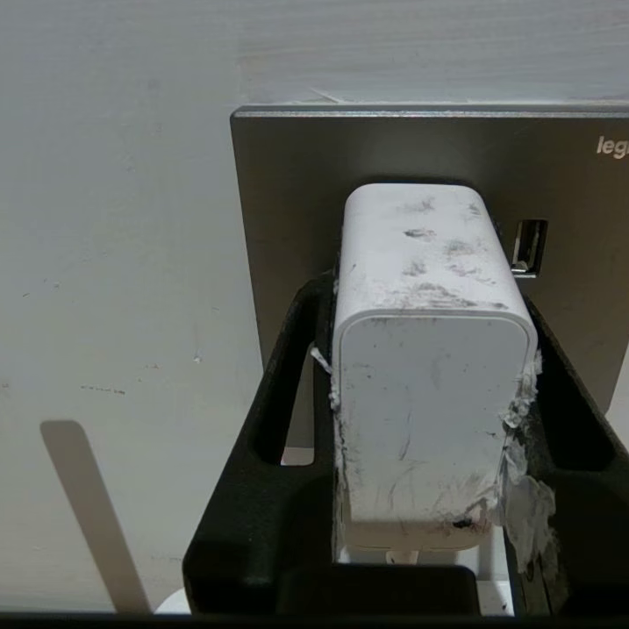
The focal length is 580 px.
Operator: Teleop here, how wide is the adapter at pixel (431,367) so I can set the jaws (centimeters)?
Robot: approx. 3.2 centimeters
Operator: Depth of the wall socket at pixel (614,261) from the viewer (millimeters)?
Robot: approx. 125 millimeters
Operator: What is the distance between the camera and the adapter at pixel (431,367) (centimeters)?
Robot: approx. 8.9 centimeters
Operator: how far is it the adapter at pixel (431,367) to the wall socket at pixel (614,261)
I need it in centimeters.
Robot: approx. 6.0 centimeters
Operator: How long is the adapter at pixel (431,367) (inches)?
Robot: approx. 2.8 inches
